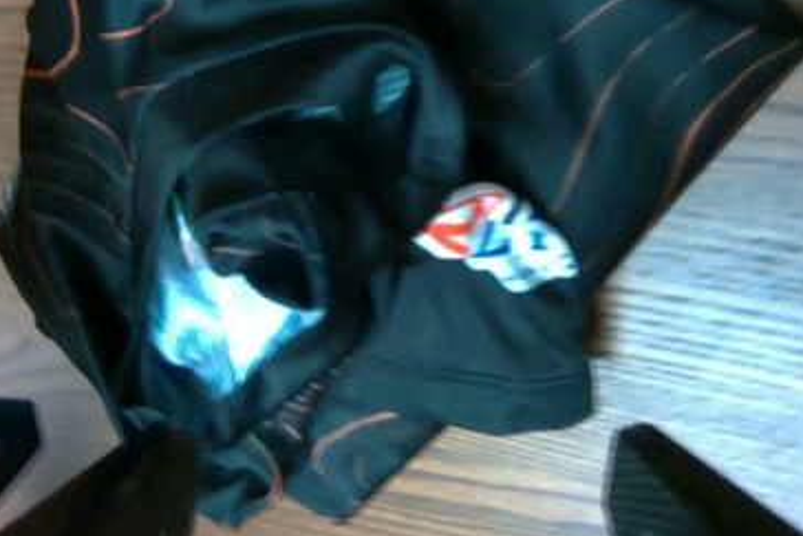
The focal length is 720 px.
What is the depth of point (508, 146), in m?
0.158
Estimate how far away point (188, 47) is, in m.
0.163
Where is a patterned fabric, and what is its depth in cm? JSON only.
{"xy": [389, 3], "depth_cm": 15.3}
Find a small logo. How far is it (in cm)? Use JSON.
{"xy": [486, 232], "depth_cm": 16.4}
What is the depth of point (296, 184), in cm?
15.4
